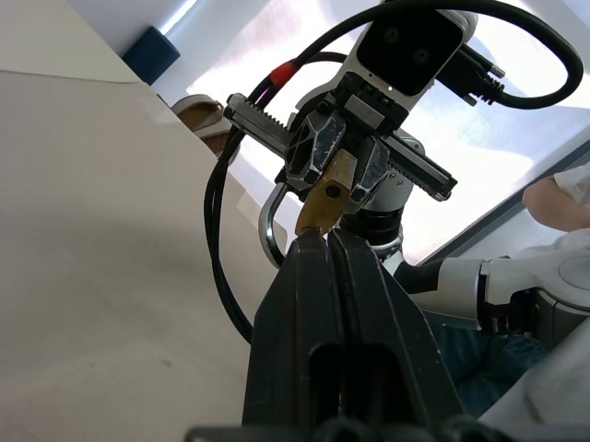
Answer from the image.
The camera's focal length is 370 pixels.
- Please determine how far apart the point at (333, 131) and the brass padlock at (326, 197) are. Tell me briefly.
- roughly 38 mm
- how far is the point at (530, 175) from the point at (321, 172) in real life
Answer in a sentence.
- It's about 1231 mm.
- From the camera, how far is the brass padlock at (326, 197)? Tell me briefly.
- 122 mm or so.
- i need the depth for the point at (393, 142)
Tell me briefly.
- Approximately 175 mm.
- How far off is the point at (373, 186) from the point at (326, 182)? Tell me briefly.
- Close to 20 mm.
